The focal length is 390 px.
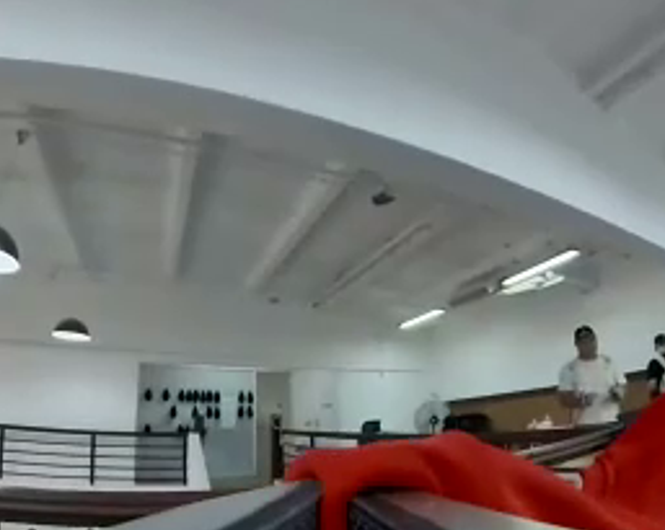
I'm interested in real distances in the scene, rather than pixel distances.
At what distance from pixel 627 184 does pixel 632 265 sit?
369.6 centimetres

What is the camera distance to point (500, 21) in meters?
2.645

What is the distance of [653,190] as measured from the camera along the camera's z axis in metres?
3.037

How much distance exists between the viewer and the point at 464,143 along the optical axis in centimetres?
177.5

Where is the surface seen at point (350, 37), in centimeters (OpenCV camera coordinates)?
(8.9, -110.8, 175.8)

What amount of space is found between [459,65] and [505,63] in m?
0.610

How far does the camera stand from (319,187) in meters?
4.647

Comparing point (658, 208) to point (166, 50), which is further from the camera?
point (658, 208)

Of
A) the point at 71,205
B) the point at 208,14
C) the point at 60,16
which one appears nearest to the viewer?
the point at 60,16

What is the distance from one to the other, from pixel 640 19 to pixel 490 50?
61.34 inches

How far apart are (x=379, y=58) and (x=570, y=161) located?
1.468m

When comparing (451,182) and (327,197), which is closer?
(451,182)

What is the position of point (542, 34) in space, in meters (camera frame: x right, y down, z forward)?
(1.679, -1.879, 2.705)

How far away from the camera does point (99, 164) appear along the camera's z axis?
3868 millimetres

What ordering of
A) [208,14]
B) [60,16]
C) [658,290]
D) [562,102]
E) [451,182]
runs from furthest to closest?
[658,290] > [562,102] > [451,182] > [208,14] > [60,16]

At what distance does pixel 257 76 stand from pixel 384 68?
69.7 centimetres

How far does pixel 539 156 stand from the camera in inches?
82.86

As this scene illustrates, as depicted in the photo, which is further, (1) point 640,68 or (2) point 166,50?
(1) point 640,68

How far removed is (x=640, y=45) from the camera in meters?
2.623

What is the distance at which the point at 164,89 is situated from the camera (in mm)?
1208

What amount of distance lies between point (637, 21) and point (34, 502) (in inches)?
177.38

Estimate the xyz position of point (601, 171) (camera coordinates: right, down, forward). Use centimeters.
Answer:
(197.7, -71.1, 252.7)

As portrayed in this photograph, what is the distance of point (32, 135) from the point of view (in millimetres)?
3168
